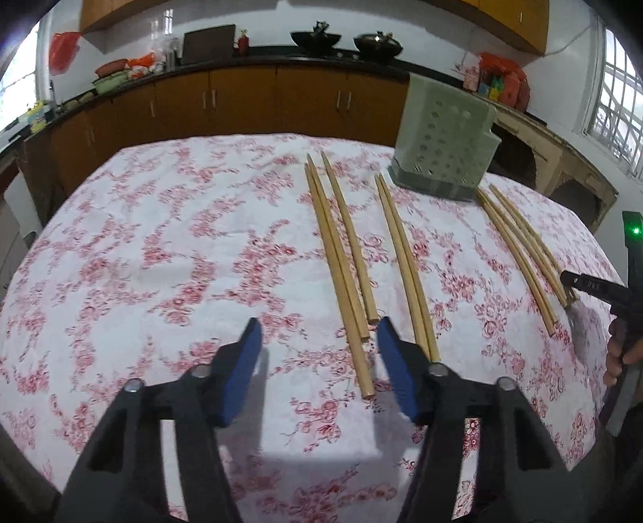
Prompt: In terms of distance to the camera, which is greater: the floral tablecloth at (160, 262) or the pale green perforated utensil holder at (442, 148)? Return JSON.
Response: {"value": "pale green perforated utensil holder"}

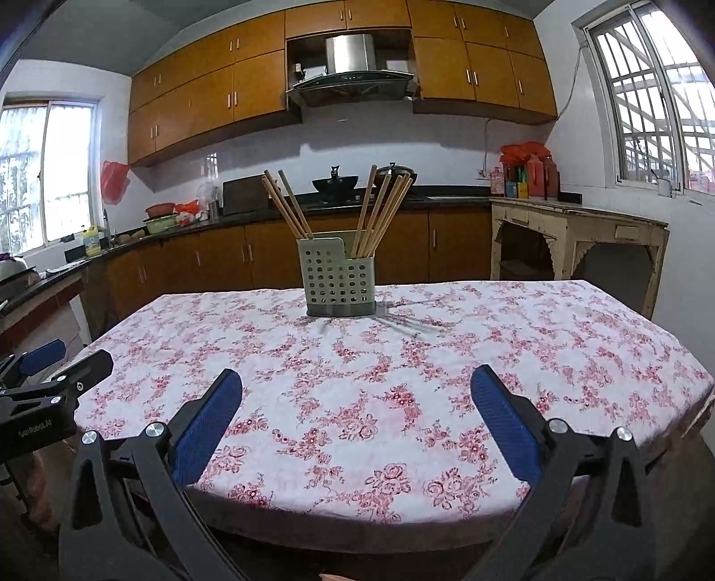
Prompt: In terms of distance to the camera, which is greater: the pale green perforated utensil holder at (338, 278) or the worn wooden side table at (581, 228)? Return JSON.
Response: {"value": "worn wooden side table"}

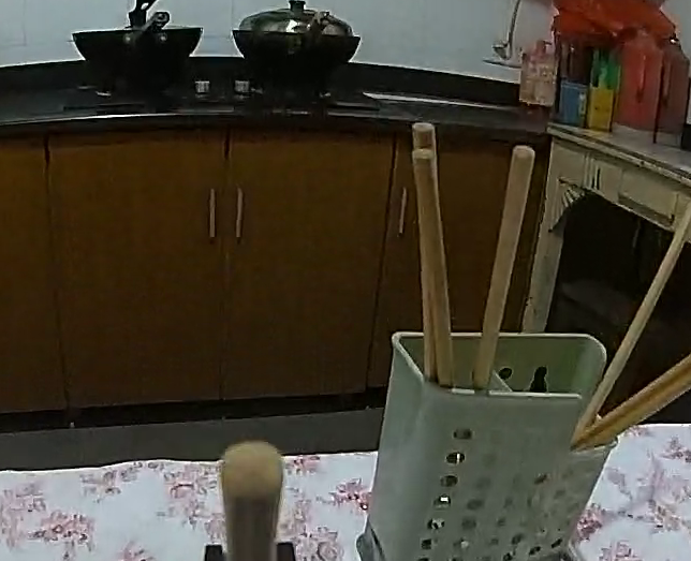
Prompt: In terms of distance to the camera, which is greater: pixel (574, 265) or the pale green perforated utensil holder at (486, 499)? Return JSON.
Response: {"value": "pixel (574, 265)"}

